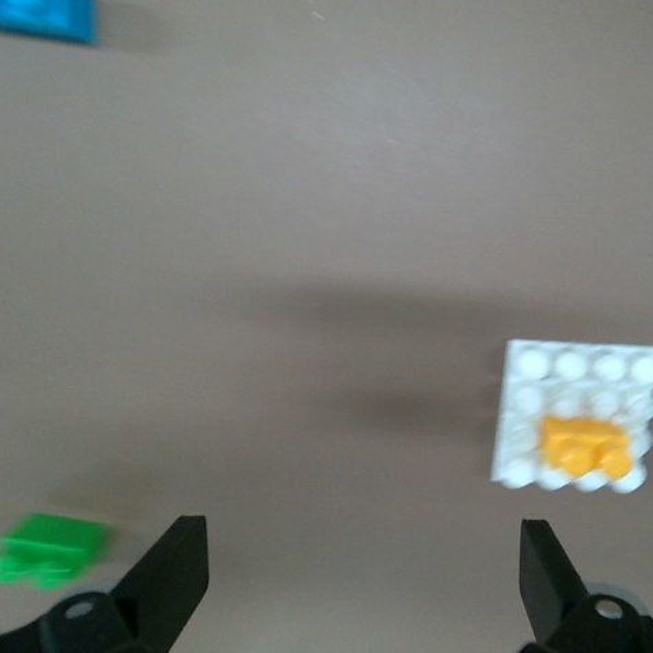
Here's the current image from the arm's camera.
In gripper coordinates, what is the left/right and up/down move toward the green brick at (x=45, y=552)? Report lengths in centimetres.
Aligning the claw with the green brick at (x=45, y=552) in the gripper's own frame takes 27.8 centimetres left and 14.2 centimetres down.

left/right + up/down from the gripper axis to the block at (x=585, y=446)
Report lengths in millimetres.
To center the block at (x=585, y=446) on the tool axis, the gripper moves 156 millimetres right and 51 millimetres down.

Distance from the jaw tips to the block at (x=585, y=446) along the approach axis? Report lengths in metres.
The axial distance from the jaws to the block at (x=585, y=446) is 0.249 metres.

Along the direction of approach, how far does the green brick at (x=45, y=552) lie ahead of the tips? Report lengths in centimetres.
Along where the gripper points, the separation between its tips and the green brick at (x=45, y=552) is 25.3 centimetres.

